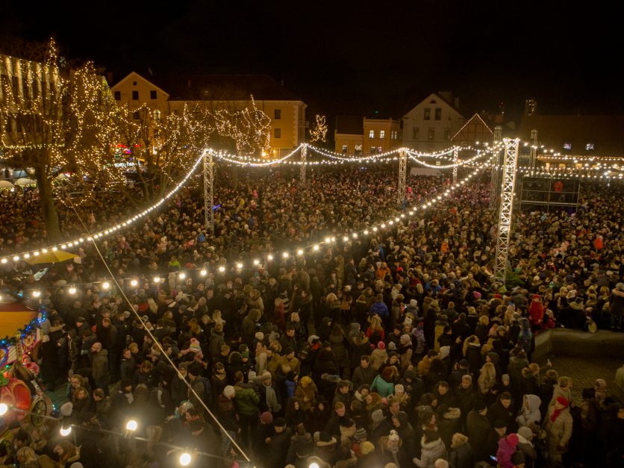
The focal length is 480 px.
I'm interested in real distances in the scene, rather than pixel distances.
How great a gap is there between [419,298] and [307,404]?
14.3 feet

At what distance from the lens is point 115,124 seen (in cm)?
2016

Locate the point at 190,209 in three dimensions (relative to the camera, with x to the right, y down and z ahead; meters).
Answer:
(-4.61, -0.94, 17.96)

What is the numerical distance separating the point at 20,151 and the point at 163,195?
5645 millimetres

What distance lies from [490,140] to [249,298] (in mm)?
39910

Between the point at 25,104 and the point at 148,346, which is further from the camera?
the point at 25,104

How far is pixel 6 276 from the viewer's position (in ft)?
34.2

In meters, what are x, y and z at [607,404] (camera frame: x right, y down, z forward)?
(3.20, 1.85, 5.21)

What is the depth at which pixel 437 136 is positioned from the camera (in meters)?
46.0

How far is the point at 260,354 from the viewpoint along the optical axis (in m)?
6.52

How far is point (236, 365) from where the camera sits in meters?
6.33

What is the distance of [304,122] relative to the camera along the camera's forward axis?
150ft

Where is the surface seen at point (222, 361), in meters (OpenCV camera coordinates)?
(-1.24, 1.77, 6.56)

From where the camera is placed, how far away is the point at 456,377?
5926mm

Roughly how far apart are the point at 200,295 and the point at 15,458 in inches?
182

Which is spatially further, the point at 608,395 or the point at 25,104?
the point at 25,104

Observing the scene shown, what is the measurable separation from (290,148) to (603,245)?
34022 mm

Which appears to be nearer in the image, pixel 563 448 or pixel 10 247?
pixel 563 448

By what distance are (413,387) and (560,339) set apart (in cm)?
420

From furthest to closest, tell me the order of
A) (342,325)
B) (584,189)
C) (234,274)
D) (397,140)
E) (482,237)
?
1. (397,140)
2. (584,189)
3. (482,237)
4. (234,274)
5. (342,325)

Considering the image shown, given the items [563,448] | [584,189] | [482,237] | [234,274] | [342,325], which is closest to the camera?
[563,448]

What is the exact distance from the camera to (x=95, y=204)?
732 inches

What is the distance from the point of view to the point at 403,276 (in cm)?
1028
